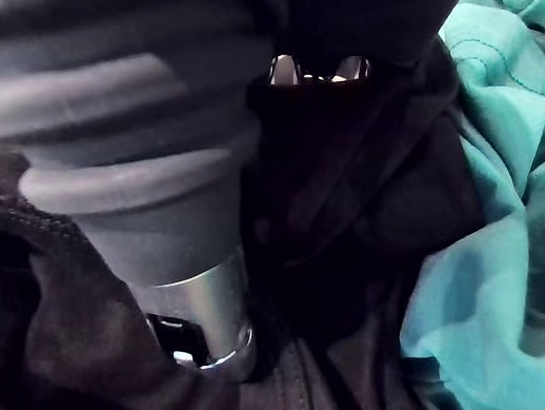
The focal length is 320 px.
nearest to cam (the point at (391, 117)|the point at (124, 6)) ... The point at (124, 6)
straight-line distance the point at (266, 401) to the point at (391, 117) ... 0.09 m
farther object (the point at (216, 308) | the point at (366, 375)) ... The point at (366, 375)
depth to the point at (266, 401) ... 0.09 m
